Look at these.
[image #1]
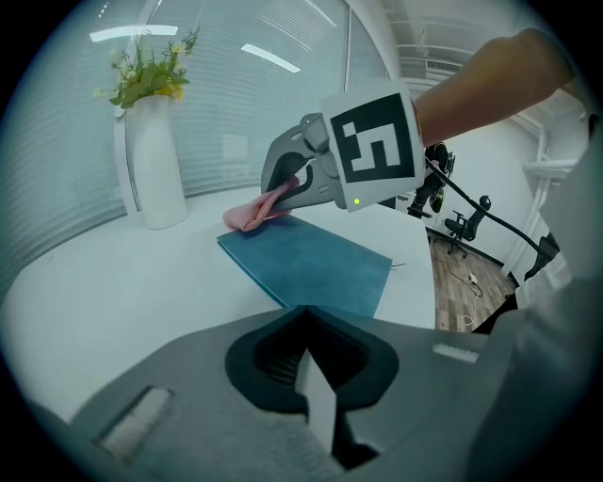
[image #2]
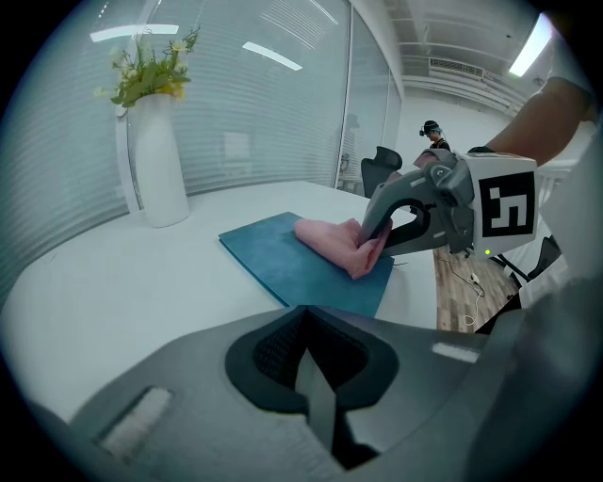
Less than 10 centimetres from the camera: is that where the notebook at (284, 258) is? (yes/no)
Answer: no
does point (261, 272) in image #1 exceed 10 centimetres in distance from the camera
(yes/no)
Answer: yes
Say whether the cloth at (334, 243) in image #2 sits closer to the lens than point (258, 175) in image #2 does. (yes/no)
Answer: yes
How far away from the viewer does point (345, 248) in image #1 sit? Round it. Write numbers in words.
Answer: twenty-two centimetres
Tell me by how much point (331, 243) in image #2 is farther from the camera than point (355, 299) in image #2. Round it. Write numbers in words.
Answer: four centimetres
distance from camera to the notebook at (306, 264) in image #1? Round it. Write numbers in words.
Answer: eighteen centimetres
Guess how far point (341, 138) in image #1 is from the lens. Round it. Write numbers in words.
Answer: nine centimetres
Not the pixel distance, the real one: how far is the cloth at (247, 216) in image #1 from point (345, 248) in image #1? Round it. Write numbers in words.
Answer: fifteen centimetres
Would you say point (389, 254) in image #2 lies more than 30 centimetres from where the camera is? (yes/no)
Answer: no
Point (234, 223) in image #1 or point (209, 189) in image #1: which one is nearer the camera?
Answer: point (234, 223) in image #1
